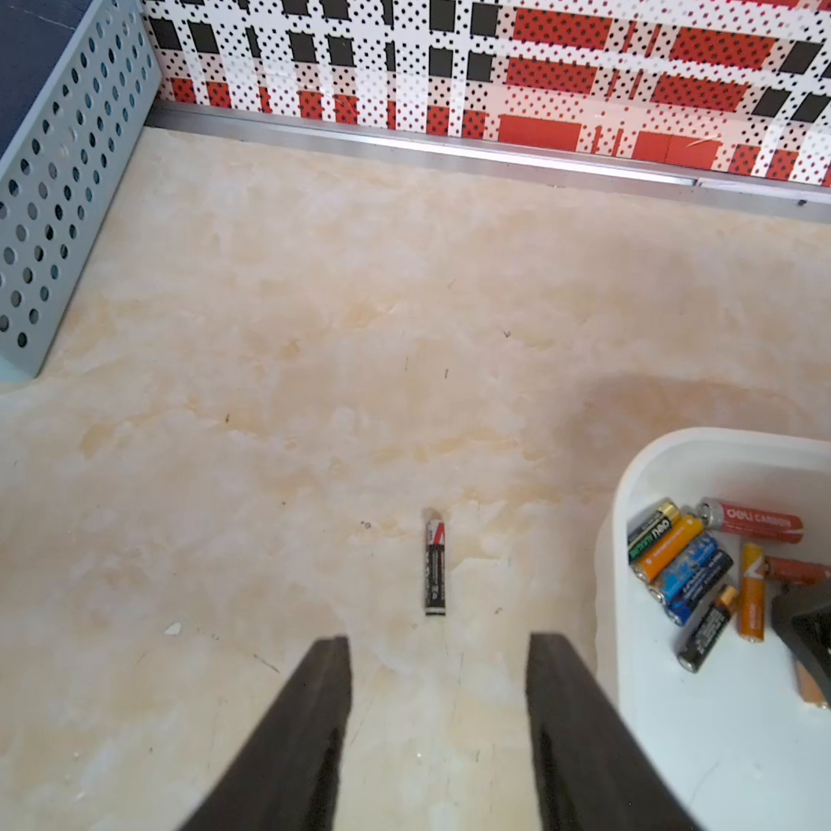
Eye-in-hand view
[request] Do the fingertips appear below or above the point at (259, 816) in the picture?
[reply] above
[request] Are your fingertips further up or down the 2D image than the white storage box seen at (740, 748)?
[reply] up
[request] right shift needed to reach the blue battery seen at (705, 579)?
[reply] yep
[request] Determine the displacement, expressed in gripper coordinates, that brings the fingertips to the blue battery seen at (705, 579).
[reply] right: 13.5 centimetres, down: 11.1 centimetres and forward: 12.0 centimetres
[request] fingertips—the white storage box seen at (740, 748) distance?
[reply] 22.1 centimetres
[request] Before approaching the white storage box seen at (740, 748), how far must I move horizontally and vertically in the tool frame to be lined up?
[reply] right: 13.9 centimetres and down: 15.7 centimetres
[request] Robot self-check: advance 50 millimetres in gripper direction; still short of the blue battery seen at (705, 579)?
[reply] yep
